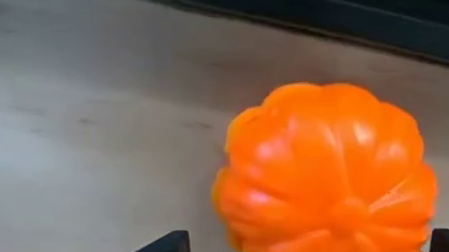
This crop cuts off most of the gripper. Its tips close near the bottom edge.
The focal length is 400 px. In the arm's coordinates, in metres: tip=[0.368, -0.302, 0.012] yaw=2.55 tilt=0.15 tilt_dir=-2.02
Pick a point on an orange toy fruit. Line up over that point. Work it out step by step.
Orange toy fruit: pixel (325, 188)
Where the gripper would land: (314, 247)
Offset right in the picture ~ 0.000 m
Offset up in the picture ~ 0.021 m
Picture right, in the arm's axes = (cos(yaw), sin(yaw)) = (cos(2.55), sin(2.55)) = (-0.830, 0.558)
Picture up, in the arm's axes = (-sin(yaw), cos(yaw)) = (-0.558, -0.830)
Move = offset right * picture right + offset up * picture up = 0.000 * (-0.830, 0.558) + 0.021 * (-0.558, -0.830) = (-0.012, -0.017) m
Target = tip + move = (0.368, -0.302) + (-0.012, -0.017) = (0.356, -0.319) m
Length of the move = sqrt((-0.012)**2 + (-0.017)**2) = 0.021 m
Lined up to begin with (within 0.02 m)? 0.021 >= 0.02, so no
